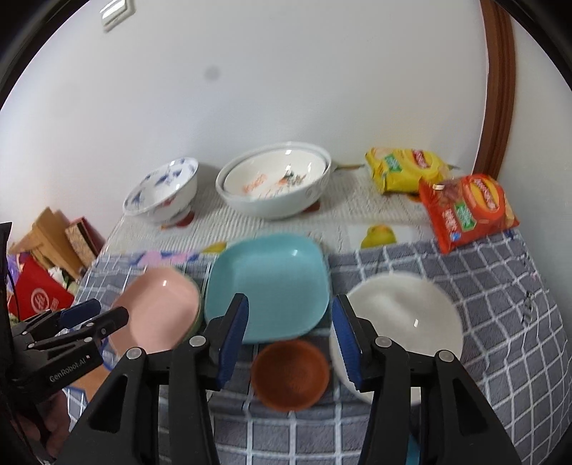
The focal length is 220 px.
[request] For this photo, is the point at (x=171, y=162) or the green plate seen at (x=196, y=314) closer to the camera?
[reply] green plate seen at (x=196, y=314)
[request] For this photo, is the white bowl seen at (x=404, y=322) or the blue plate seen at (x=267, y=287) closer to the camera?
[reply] white bowl
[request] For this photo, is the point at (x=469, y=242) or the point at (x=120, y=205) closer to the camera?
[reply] point at (x=469, y=242)
